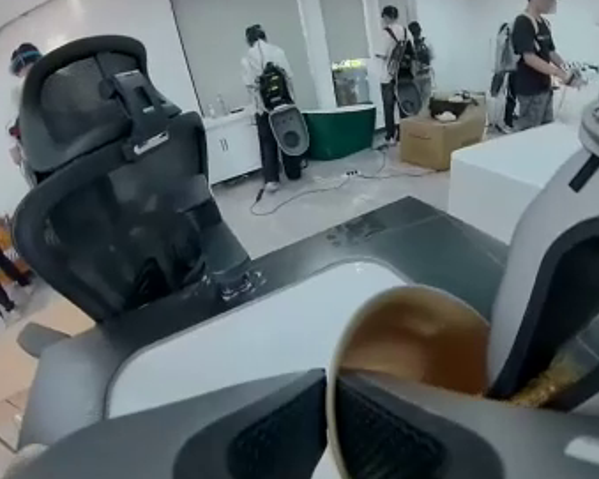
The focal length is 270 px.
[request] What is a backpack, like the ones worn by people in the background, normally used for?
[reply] Carrying things on your back
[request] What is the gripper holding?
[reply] The gripper is holding a brown bowl.
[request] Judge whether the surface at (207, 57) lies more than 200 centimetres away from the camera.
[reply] Yes
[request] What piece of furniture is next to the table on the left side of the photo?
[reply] A black office chair is next to the table.
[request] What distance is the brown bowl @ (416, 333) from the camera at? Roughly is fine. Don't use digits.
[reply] Fourteen centimetres
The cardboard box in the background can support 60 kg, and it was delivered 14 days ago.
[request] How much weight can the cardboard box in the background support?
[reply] The cardboard box can support 60 kg.
